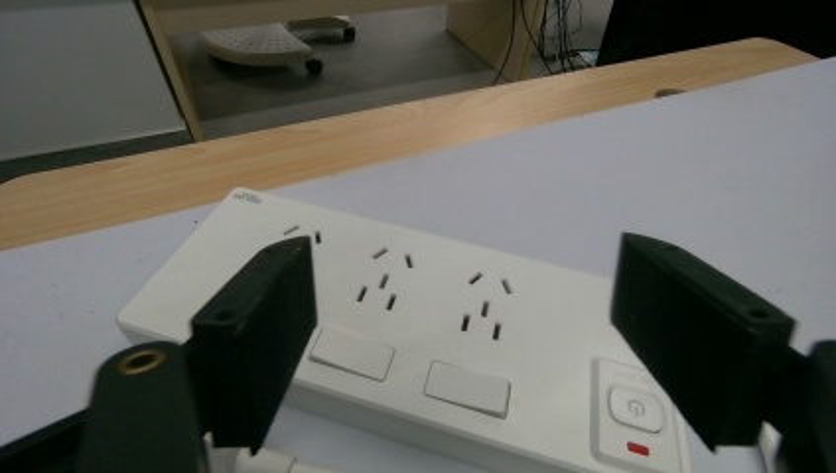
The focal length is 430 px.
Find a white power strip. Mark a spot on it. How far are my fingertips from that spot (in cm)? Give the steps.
Where the fingertips would meet: pixel (454, 265), depth ≈ 11.4 cm
White power strip: pixel (468, 357), depth ≈ 16.1 cm
Ahead = object depth − fingertip depth = 16.1 − 11.4 = 4.7 cm
Right of the fingertips ≈ 0.9 cm
Down from the fingertips ≈ 3.8 cm
Straight-line distance = √(ahead² + right² + down²) = √(4.7² + 0.9² + 3.8²) = 6.1 cm
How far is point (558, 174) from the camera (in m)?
0.282
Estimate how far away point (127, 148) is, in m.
1.202
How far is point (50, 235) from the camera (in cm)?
24.9
